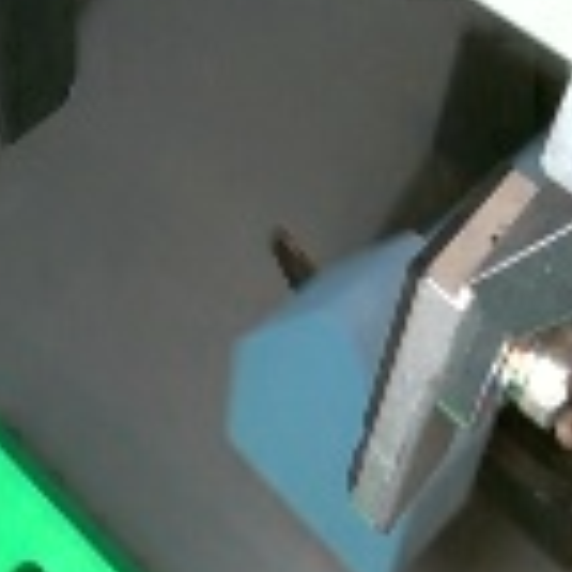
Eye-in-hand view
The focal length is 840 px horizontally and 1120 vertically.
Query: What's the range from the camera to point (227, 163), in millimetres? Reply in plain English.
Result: Seen from the camera, point (227, 163) lies at a depth of 412mm.
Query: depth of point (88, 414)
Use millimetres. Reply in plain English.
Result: The z-distance from the camera to point (88, 414) is 393mm.
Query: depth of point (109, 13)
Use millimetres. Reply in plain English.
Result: Relative to the camera, point (109, 13) sits at a depth of 462mm.
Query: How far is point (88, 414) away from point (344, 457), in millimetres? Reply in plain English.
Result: Between point (88, 414) and point (344, 457), the distance is 193mm.
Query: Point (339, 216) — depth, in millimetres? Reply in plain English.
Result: Point (339, 216) sits 387mm from the camera.
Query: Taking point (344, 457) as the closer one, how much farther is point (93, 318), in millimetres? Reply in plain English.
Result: With point (344, 457) set to zero depth, point (93, 318) sits at 173mm.
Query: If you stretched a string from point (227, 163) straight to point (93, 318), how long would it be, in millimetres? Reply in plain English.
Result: Measured in 3D, the distance from point (227, 163) to point (93, 318) is 86mm.
